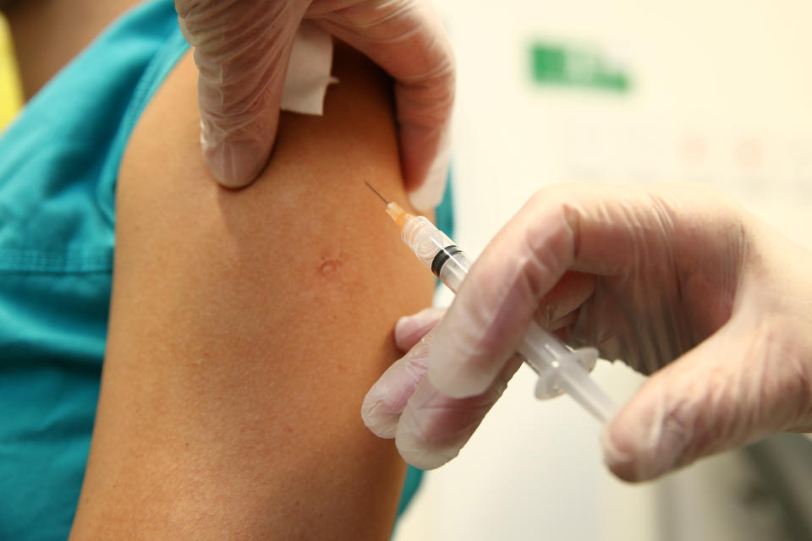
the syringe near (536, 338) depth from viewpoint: 0.194m
